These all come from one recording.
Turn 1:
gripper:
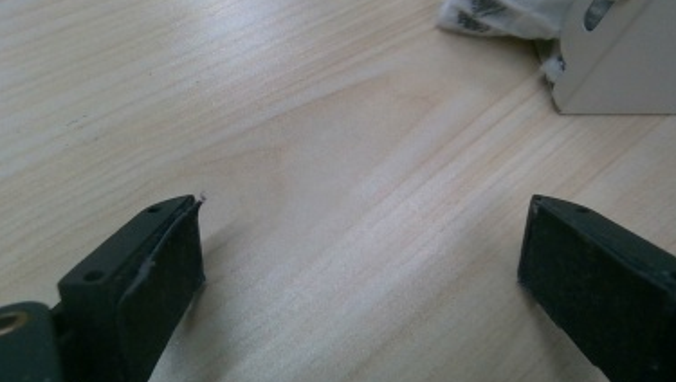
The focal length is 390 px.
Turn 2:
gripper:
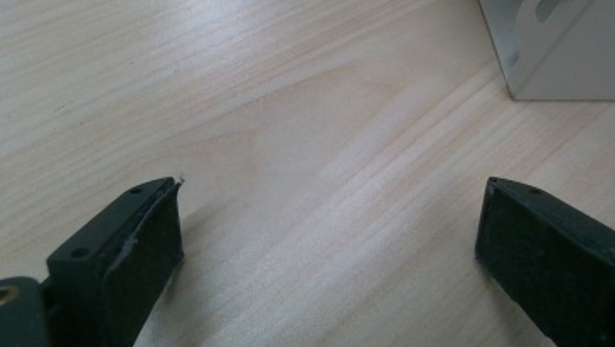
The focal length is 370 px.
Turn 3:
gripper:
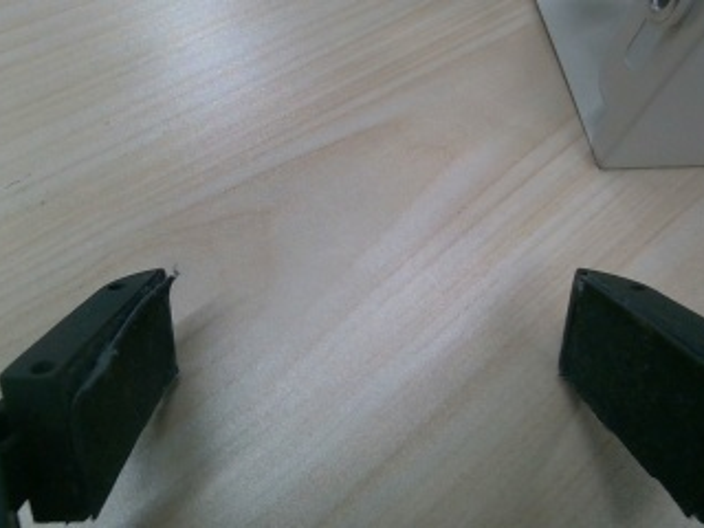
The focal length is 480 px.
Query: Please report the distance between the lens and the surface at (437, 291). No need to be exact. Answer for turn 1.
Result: 10 cm
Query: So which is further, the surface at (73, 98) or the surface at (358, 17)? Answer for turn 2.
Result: the surface at (358, 17)
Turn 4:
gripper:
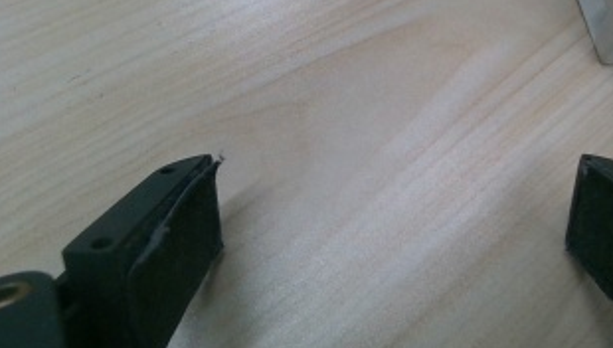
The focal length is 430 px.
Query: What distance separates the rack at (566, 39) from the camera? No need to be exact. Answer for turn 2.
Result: 12 cm
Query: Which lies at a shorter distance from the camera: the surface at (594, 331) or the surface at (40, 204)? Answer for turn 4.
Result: the surface at (594, 331)
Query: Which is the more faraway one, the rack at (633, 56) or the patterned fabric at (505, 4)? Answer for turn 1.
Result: the patterned fabric
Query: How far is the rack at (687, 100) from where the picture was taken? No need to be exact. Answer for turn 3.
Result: 12 cm
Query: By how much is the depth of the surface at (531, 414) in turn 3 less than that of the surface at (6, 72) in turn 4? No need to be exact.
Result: 4 cm
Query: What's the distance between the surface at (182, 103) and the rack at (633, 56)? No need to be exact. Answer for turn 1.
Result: 13 cm
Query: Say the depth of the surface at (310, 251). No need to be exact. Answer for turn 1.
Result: 11 cm
